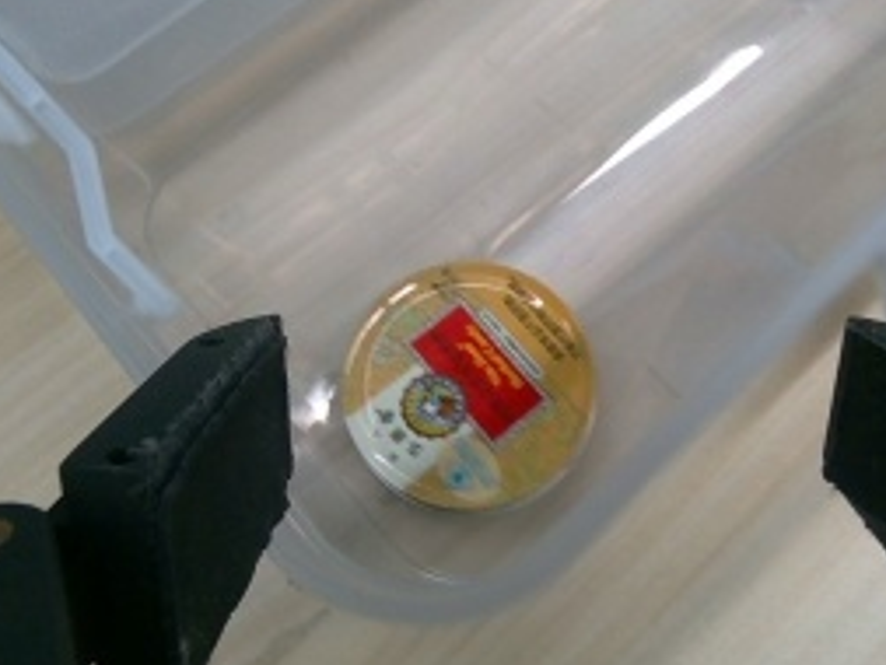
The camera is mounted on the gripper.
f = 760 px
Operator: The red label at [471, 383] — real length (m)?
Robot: 0.034 m.
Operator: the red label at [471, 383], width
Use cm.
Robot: 1.5 cm.
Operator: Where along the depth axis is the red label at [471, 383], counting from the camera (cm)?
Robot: 20.8 cm.
